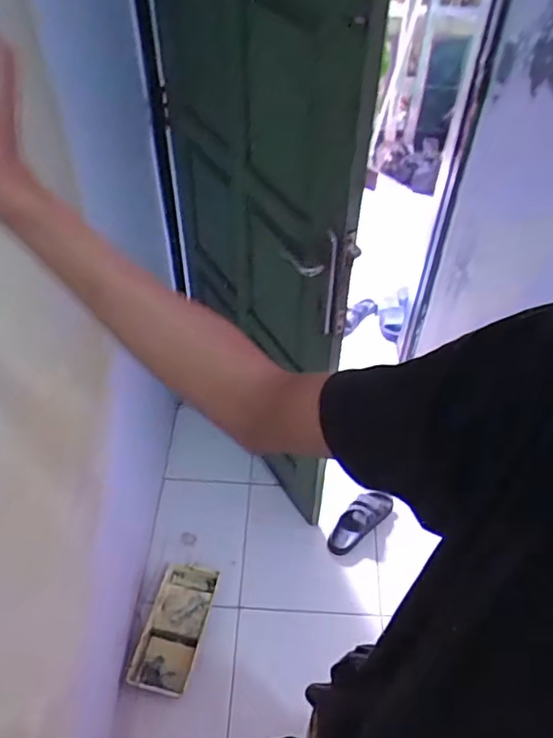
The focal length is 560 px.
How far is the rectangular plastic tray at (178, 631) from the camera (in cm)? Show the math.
Edges: (192, 565), (152, 691)
Physical size ≈ 35.6 cm
Apparent size = sqrt((192 - 152)^2 + (691 - 565)^2) = 132 px
Distance = focal length * physical size / apparent size = 560 * 35.6 / 132 = 151.0 cm
